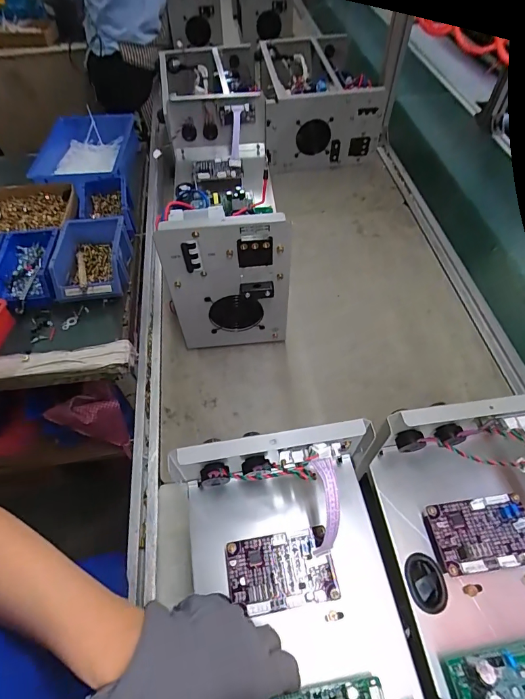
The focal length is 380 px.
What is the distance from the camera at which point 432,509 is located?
368 mm

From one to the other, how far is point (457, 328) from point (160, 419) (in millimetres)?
565

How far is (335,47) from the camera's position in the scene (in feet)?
3.521

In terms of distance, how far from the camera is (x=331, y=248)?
85.2 centimetres

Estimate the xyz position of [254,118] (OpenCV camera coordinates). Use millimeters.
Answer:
(-14, -427, 706)

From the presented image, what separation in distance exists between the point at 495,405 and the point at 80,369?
2.042 feet

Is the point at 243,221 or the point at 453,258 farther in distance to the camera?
the point at 453,258

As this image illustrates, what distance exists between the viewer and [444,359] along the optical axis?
688 millimetres

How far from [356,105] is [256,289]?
0.632 m

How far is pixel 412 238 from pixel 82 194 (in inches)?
30.56

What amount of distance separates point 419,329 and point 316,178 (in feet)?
1.769

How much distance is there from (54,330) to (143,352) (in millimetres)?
174

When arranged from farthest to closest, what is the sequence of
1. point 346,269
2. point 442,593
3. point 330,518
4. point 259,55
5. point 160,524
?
point 259,55 > point 346,269 > point 160,524 > point 442,593 > point 330,518

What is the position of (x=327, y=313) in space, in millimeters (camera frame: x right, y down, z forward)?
(128, -72, 757)

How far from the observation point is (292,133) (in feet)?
3.060

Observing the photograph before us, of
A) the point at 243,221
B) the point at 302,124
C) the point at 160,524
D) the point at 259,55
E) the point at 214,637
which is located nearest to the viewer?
the point at 214,637

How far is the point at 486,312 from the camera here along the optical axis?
2.580 ft

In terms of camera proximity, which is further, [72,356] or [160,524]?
[72,356]

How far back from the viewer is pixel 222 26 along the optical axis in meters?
1.258

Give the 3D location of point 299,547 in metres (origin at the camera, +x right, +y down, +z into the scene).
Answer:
(0.034, 0.182, 0.351)

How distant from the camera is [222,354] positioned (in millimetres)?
705

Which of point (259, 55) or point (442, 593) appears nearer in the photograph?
point (442, 593)

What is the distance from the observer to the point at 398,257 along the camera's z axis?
827 millimetres
